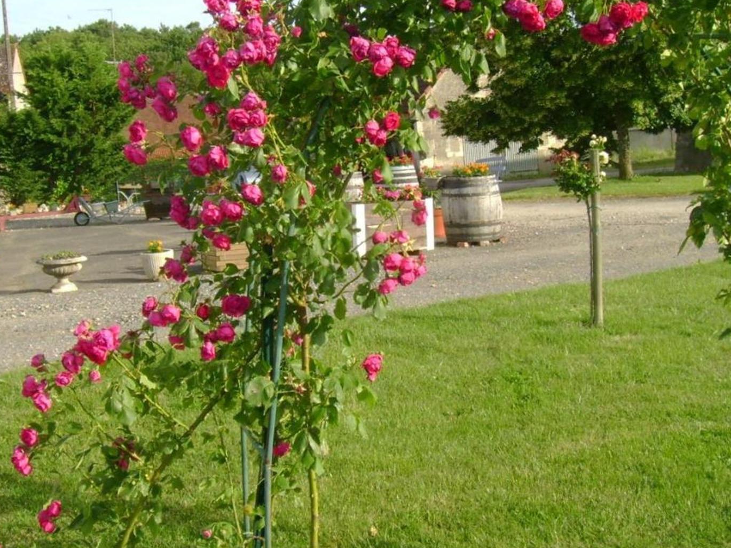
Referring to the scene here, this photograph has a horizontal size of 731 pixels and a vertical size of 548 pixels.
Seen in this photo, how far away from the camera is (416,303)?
33.3 ft

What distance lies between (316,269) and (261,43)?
0.56 m

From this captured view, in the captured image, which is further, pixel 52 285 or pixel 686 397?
pixel 52 285

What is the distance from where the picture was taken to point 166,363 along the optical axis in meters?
2.54

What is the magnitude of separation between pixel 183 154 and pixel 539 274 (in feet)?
31.5

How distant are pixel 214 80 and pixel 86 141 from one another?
3159 cm

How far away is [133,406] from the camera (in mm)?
2496

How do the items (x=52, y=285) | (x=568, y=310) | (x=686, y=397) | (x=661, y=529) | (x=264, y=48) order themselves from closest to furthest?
(x=264, y=48) → (x=661, y=529) → (x=686, y=397) → (x=568, y=310) → (x=52, y=285)

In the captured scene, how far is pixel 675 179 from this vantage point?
89.3 feet

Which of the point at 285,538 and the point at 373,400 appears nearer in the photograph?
the point at 373,400

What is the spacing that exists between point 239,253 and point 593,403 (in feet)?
24.8

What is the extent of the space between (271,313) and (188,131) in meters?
0.55

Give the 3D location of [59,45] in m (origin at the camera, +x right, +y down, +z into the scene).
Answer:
(-10.06, -7.50, 32.19)

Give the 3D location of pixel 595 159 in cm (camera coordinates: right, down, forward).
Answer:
(198, -99, 839)

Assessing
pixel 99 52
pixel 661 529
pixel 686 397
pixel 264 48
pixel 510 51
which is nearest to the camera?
pixel 264 48

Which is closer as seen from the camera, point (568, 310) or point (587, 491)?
point (587, 491)

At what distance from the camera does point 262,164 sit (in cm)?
235

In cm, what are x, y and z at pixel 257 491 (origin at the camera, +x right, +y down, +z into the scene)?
(-30, 60, 271)

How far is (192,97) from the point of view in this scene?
2.71 meters

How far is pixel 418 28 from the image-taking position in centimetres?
251

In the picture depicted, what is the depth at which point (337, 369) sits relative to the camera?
8.31ft

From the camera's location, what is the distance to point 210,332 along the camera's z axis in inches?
101

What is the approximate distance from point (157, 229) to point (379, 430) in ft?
58.3
